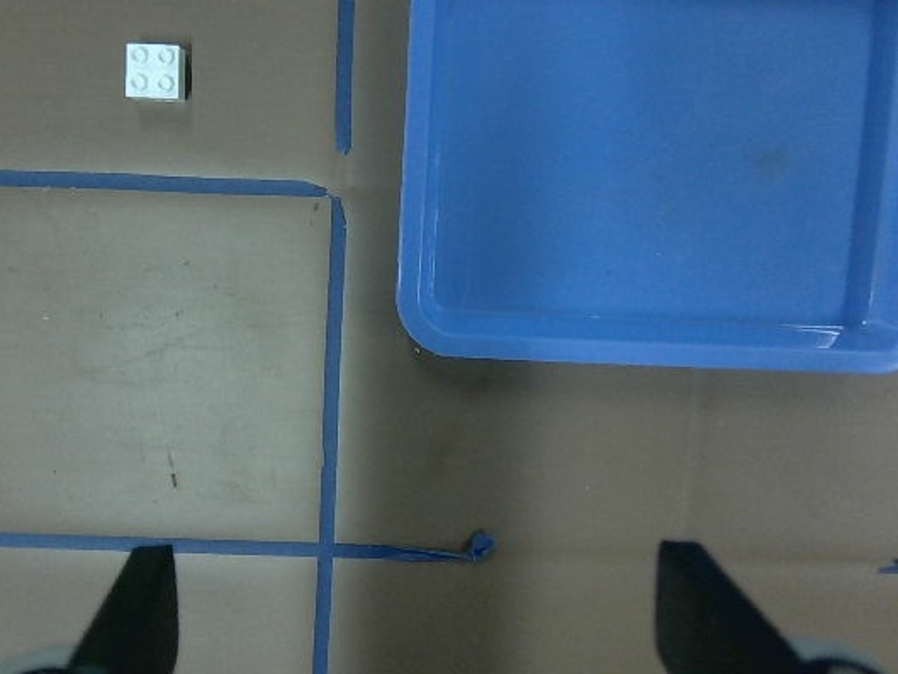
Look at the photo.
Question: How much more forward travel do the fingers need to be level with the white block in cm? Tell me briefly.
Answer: Estimated 33.3 cm.

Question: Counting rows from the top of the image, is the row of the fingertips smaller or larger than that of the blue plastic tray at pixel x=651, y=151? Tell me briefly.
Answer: The row number is larger for the fingertips.

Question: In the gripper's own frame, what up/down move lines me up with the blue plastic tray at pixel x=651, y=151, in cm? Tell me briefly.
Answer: Go 9.3 cm up.

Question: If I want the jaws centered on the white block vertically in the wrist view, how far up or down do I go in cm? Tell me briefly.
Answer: Target offset 14.5 cm up.

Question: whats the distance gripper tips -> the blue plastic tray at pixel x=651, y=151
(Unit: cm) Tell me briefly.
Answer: It measures 40.5 cm.

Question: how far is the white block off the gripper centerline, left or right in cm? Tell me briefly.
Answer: Looks like 13.9 cm to the left.

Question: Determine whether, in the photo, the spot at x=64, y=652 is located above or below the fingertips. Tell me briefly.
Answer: In the photo, the spot at x=64, y=652 is below the fingertips.

